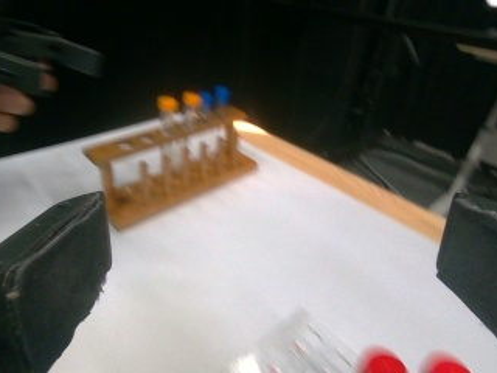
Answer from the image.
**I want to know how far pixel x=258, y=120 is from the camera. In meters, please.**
1.819 meters

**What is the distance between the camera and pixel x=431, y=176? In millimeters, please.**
1892 millimeters

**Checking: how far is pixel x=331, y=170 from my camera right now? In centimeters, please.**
60.8 centimeters

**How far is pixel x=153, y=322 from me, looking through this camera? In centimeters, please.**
30.4 centimeters

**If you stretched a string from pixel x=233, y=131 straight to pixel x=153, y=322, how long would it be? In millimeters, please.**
308 millimeters

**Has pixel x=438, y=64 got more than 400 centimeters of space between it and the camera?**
no

